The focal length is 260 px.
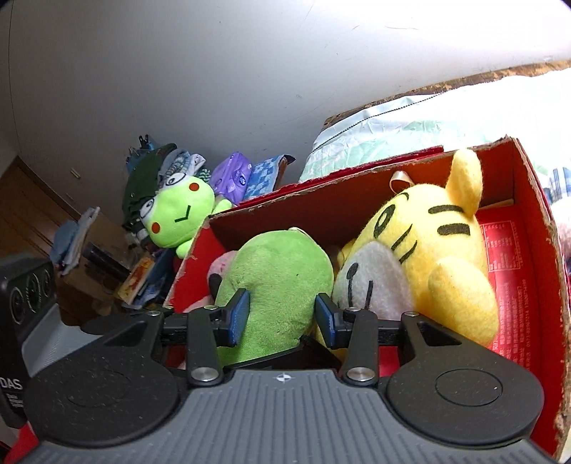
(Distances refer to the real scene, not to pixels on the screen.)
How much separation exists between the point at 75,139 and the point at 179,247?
114.5cm

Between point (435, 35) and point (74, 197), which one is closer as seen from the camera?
point (435, 35)

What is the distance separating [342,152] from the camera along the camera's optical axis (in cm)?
45.8

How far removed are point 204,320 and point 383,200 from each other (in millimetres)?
153

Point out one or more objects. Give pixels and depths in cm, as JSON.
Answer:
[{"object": "tiger", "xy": [428, 257], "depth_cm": 10.6}, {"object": "green plush", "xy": [278, 282], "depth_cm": 15.6}]

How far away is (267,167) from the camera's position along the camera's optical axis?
627mm

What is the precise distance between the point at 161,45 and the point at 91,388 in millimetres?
761

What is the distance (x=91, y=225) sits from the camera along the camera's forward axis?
0.96 meters

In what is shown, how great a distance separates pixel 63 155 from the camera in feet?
3.79

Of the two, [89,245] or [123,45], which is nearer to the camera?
[123,45]

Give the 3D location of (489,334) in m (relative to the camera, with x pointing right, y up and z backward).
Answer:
(0.081, -0.041, -0.076)

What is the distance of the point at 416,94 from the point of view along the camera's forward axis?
43.5 cm

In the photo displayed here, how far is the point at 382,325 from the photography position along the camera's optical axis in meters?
0.09

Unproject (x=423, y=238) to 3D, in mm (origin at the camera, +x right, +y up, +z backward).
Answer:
(65, -3, -113)

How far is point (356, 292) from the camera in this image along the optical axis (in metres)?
0.14

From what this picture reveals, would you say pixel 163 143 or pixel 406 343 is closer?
pixel 406 343

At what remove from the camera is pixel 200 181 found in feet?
1.51

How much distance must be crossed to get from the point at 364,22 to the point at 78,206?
238.6 cm
